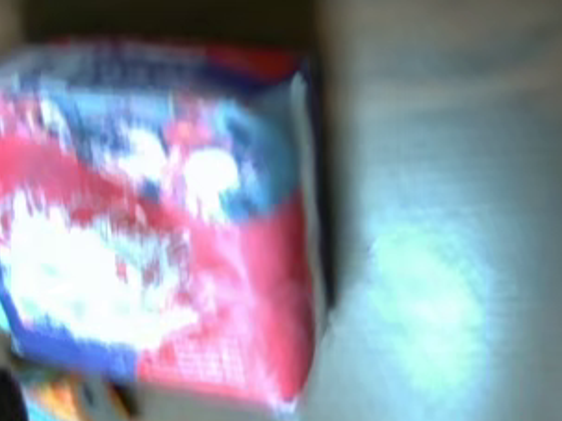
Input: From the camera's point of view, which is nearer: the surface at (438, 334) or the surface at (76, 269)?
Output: The surface at (76, 269)
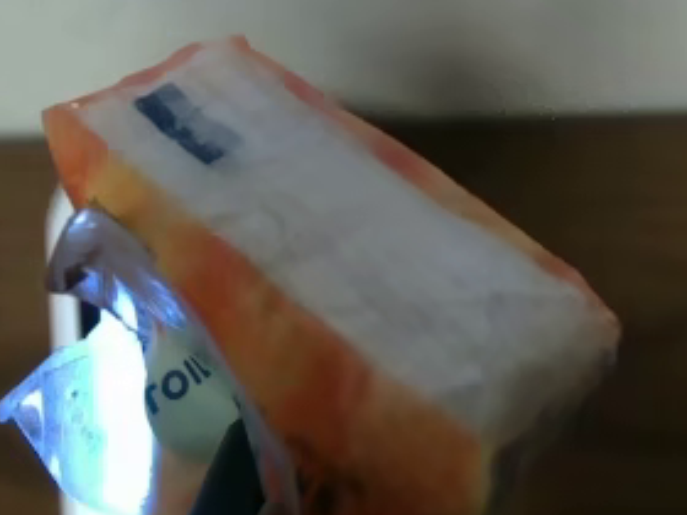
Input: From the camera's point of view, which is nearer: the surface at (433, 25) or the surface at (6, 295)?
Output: The surface at (433, 25)
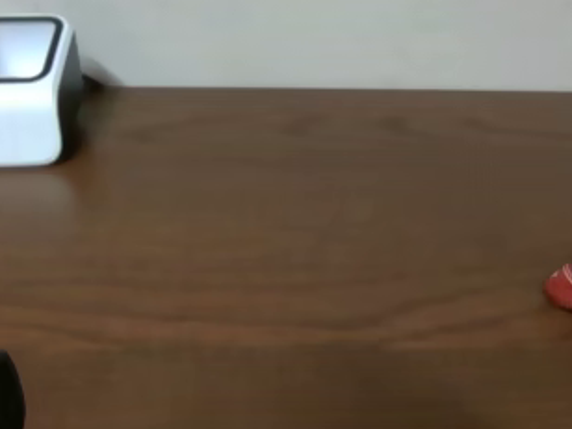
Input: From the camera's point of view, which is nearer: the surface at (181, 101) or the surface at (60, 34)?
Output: The surface at (60, 34)
